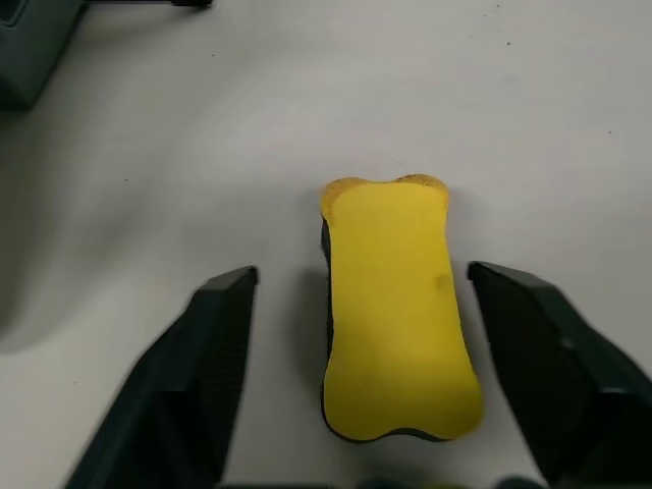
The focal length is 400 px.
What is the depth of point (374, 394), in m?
0.093
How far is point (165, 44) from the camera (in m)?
0.173
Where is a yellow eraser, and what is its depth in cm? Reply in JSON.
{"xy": [399, 376], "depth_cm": 9.4}
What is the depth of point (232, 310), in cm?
8.2
